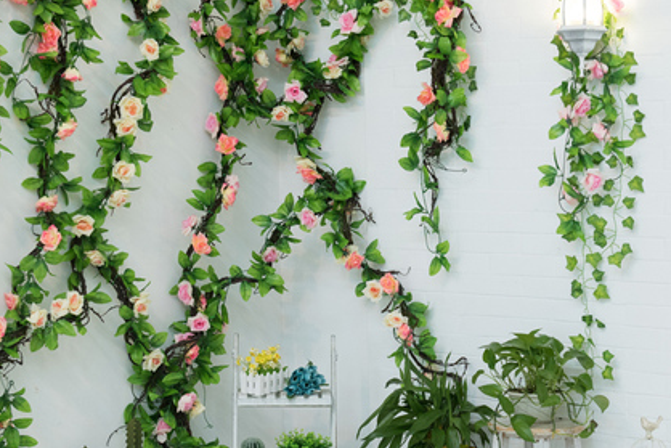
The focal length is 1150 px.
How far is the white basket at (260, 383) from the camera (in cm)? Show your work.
Edge pixels: (239, 382), (286, 382)
Physical span: about 16.9 cm
Span in pixels = 286 - 239 = 47 px
Depth = focal length * physical span / span in pixels = 1150 * 16.9 / 47 = 413.5 cm
